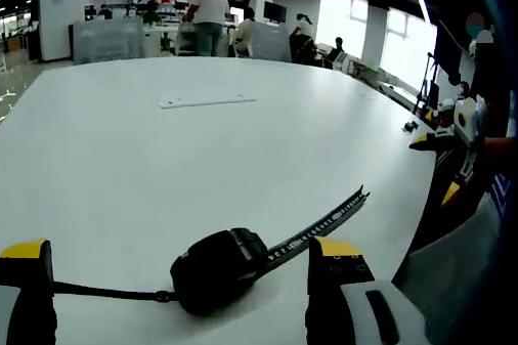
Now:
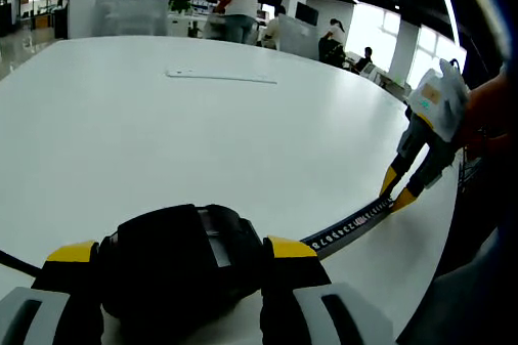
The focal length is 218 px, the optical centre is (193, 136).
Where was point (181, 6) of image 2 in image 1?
[152, 19]
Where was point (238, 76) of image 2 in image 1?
[221, 97]
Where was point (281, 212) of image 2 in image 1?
[275, 216]
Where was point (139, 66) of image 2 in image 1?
[132, 97]
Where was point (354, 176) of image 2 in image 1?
[330, 177]
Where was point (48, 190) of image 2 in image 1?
[97, 230]
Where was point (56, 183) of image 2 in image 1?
[102, 223]
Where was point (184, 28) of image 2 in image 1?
[157, 40]
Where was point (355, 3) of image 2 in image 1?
out of view
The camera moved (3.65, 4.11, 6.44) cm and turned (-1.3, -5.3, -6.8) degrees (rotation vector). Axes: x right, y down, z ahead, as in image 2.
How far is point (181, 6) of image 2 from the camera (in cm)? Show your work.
Same point in image 1: (152, 19)
Lens distortion: too large to triangulate
Estimated depth ≈ 357.6 cm
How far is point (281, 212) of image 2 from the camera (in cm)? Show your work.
Same point in image 1: (275, 216)
Lens distortion: too large to triangulate
Estimated depth ≈ 19.4 cm
